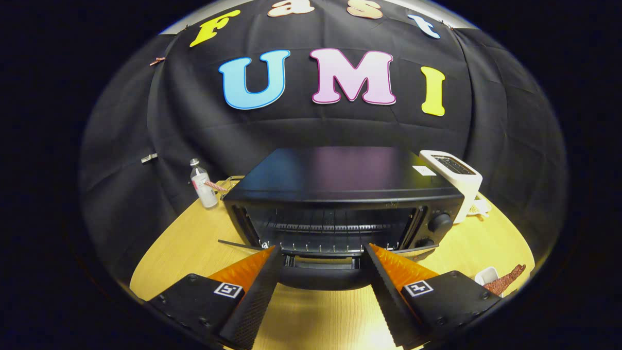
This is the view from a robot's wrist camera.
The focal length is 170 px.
**Question:** How far away from the viewer does the white pop-up toaster at (457,175) sit? Reply in plain English.
**Answer:** Depth: 0.266 meters.

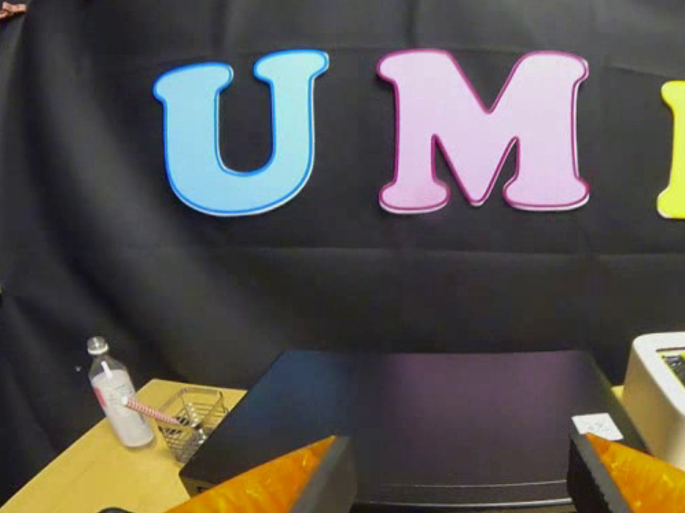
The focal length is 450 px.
**Question:** How far away from the viewer does the black toaster oven at (426,434) sit? Reply in plain English.
**Answer:** Depth: 0.297 meters.

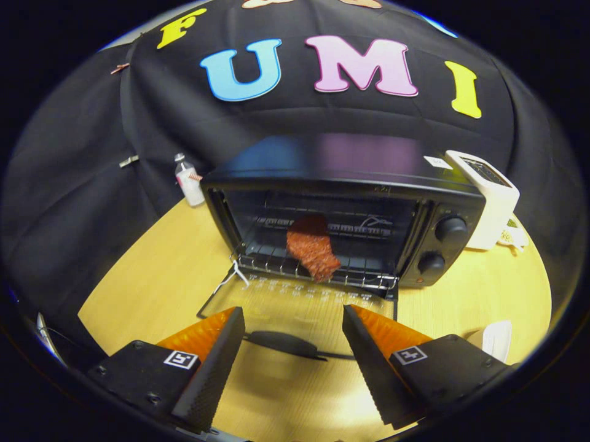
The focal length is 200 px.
**Question:** How far away from the viewer does the rack at (279,266) sit? Reply in plain English.
**Answer:** Depth: 0.280 meters.

